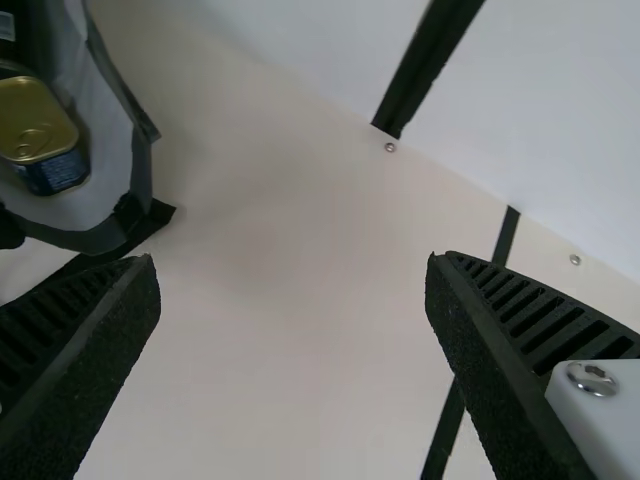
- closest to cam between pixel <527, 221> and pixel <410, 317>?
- Pixel <410, 317>
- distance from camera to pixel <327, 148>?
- 44.6 cm
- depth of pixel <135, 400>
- 29.1 cm
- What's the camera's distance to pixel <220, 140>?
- 41.6 cm
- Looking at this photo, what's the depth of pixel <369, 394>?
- 33.5 cm
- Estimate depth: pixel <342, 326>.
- 35.6 cm
